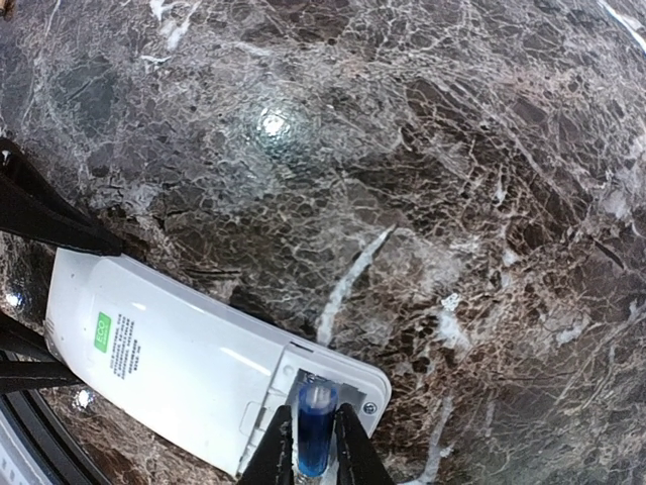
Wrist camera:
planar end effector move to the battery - right by 0.0 inches / up by 0.5 inches
